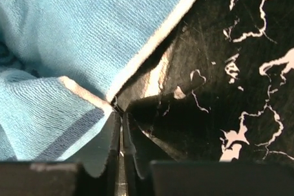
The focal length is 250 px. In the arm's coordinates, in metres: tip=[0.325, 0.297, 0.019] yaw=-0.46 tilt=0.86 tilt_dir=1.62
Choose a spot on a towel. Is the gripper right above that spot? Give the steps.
Towel: pixel (63, 12)
Spot straight below the gripper: (123, 117)
Offset right in the picture: about -0.037 m
Offset up in the picture: about 0.063 m
Picture right, in the arm's axes = (cos(yaw), sin(yaw)) = (cos(-0.46), sin(-0.46)) = (0.896, -0.444)
Picture up, in the arm's axes = (-sin(yaw), cos(yaw)) = (0.444, 0.896)
Move = offset right * picture right + offset up * picture up = -0.037 * (0.896, -0.444) + 0.063 * (0.444, 0.896) = (-0.005, 0.073) m
Goal = tip + move = (0.325, 0.297) + (-0.005, 0.073) = (0.320, 0.370) m
Distance to move = sqrt((-0.005)^2 + 0.073^2) = 0.073 m
Lined up (within 0.02 m)? 0.073 >= 0.02, so no
